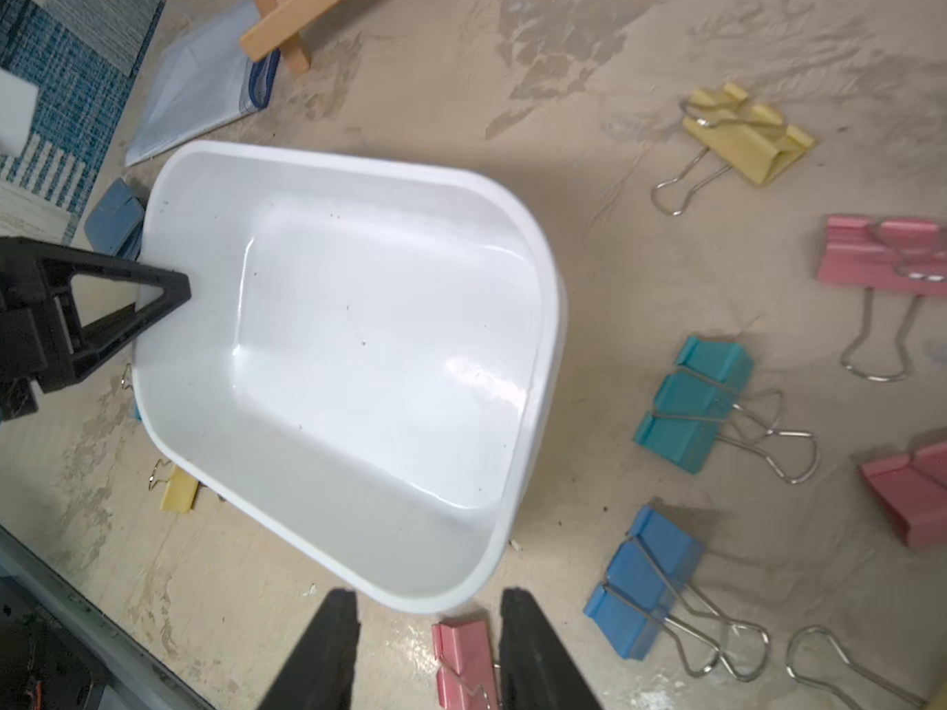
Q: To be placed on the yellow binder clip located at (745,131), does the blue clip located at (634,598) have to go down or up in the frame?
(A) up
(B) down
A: (A) up
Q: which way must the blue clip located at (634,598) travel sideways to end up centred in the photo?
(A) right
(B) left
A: (B) left
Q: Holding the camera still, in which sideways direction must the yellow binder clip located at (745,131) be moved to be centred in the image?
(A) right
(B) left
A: (B) left
